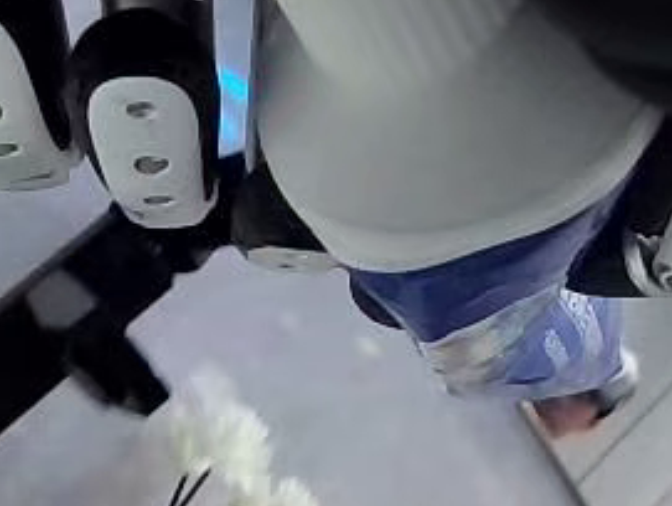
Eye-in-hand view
quick check: the spot at pixel (296, 58) or the spot at pixel (251, 249) closer to cam? Use a full sentence.
Of the spot at pixel (251, 249) and the spot at pixel (296, 58), the one nearer the lens is the spot at pixel (296, 58).
So how far away from us is the spot at pixel (497, 284) in this picture? Use a full sentence.
The spot at pixel (497, 284) has a depth from the camera of 9.1 centimetres.
Less than 4 centimetres between the lens and the spot at pixel (288, 75)? Write 1 for yes and 0 for no.
0
